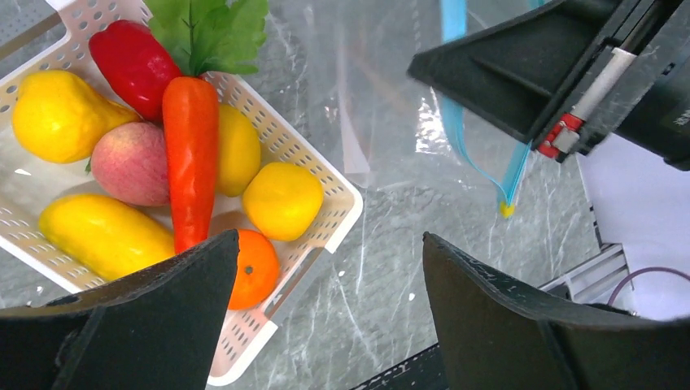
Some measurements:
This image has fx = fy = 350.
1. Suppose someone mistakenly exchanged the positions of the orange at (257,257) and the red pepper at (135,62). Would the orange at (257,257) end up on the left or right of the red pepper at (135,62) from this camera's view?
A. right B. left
B.
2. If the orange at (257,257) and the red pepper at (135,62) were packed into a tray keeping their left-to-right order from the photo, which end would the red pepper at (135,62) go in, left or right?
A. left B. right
A.
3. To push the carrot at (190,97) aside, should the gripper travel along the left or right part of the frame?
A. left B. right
A.
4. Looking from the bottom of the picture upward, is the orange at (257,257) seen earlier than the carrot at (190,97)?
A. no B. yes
B.
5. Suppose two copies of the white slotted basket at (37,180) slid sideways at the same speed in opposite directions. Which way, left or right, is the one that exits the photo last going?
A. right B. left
A.
